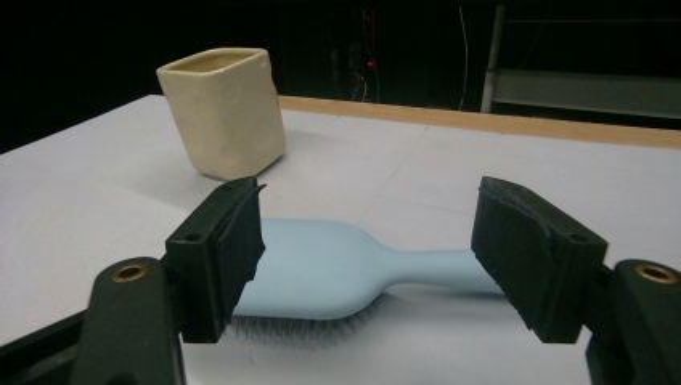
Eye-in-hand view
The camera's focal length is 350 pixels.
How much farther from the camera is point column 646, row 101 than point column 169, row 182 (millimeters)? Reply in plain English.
Roughly 914 millimeters.
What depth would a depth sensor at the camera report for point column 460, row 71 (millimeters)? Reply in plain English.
About 1529 millimeters.
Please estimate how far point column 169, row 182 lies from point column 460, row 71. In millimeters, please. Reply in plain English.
My estimate is 1466 millimeters.
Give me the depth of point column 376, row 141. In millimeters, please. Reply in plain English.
It's about 379 millimeters away.
